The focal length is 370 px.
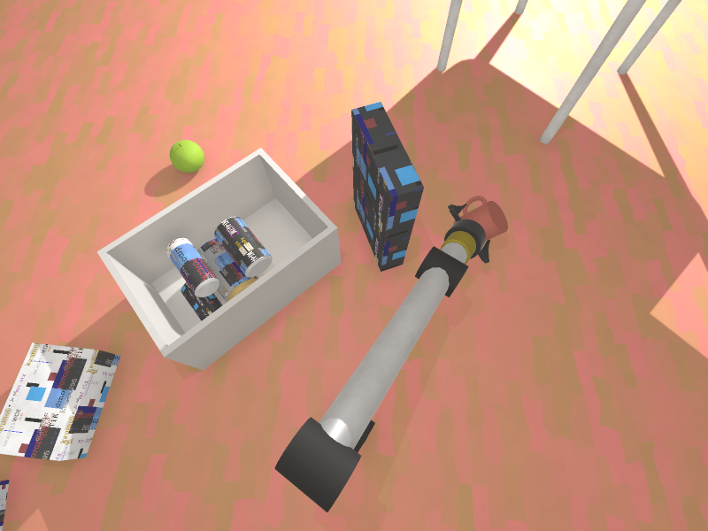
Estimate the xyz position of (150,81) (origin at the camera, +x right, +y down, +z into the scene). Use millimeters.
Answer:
(-616, -554, 1115)

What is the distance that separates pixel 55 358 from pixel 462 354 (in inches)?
32.18

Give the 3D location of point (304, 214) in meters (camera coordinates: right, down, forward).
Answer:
(-0.107, -0.111, 0.806)

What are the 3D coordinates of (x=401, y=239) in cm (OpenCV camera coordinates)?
(9.4, -5.2, 73.5)

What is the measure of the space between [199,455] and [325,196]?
2.084ft

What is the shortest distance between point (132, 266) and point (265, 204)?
33.0 cm

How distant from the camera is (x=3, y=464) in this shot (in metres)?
0.72

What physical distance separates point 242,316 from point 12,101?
1051mm

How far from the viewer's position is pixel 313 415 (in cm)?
74.3

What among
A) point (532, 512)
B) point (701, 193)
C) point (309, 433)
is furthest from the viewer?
point (701, 193)

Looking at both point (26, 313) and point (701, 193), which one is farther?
point (701, 193)

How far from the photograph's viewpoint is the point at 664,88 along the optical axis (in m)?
1.08

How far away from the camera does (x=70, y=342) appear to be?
0.81 metres

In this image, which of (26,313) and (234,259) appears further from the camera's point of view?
(26,313)

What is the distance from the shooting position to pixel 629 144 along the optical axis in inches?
39.34

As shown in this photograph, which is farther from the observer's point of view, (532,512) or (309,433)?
(532,512)

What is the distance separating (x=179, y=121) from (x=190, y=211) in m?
0.43

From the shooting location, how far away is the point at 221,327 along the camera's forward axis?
692mm

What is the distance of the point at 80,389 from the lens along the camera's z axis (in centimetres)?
69.9

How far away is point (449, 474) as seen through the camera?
2.296 feet

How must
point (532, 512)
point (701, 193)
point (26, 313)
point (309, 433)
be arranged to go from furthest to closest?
1. point (701, 193)
2. point (26, 313)
3. point (532, 512)
4. point (309, 433)

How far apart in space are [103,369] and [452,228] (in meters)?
0.76

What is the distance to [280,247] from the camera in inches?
34.98
